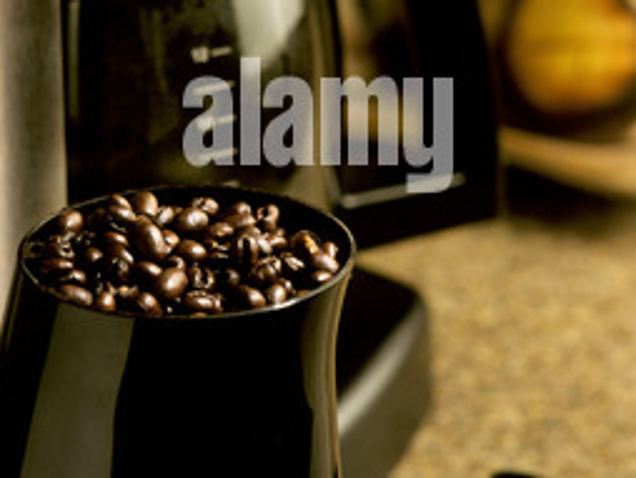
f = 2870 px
<question>How much does the pile of coffee beans measure along its longest side?
Options: 0.090 m | 0.176 m</question>
<answer>0.090 m</answer>
<question>Between the pile of coffee beans and the coffee pot @ (271,26), what's closest to the camera?
Options: the coffee pot | the pile of coffee beans</question>
<answer>the pile of coffee beans</answer>
